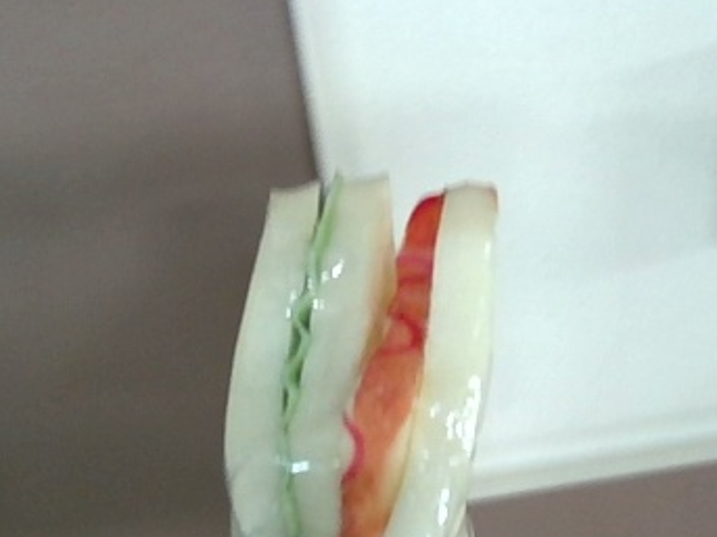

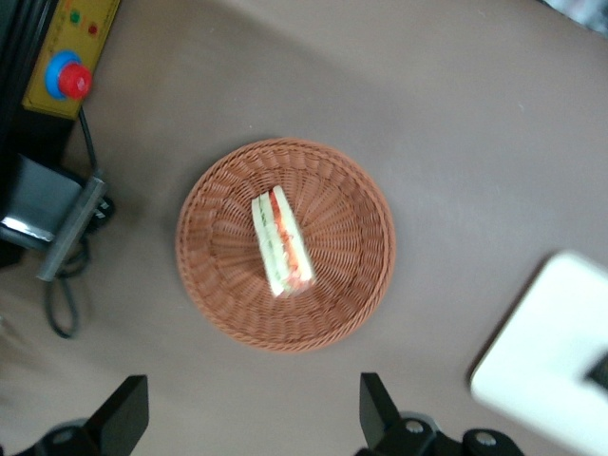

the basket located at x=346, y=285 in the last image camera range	21.5in
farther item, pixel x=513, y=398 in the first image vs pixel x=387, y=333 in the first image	pixel x=513, y=398 in the first image
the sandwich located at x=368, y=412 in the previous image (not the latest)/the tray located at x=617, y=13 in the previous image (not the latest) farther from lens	the tray
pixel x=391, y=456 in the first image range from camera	5.5in
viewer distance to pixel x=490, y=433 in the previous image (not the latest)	13.6in
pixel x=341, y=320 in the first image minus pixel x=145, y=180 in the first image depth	-6.5in
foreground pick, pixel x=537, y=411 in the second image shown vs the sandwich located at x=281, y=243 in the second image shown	the sandwich located at x=281, y=243 in the second image shown
